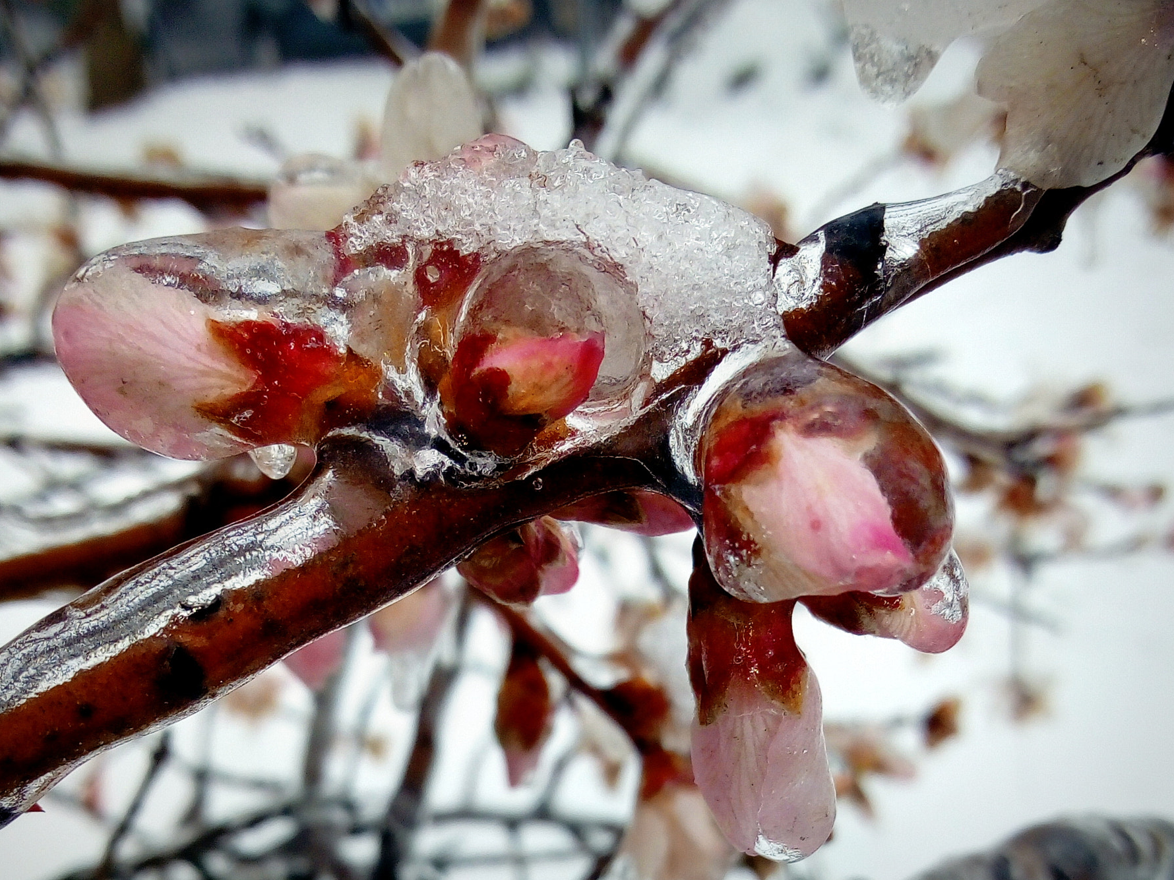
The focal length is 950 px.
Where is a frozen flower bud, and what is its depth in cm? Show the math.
Location: (214, 343)
Opposite edges: (54, 329), (370, 361)
Size in the image = √((370 - 54)² + (361 - 329)²) = 318 px
Actual size ≈ 1.5 cm
Distance = focal length × actual size / size in the image = 950 × 1.5 / 318 = 4.5 cm
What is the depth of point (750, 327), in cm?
4.6
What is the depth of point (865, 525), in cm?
3.8
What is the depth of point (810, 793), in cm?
4.7
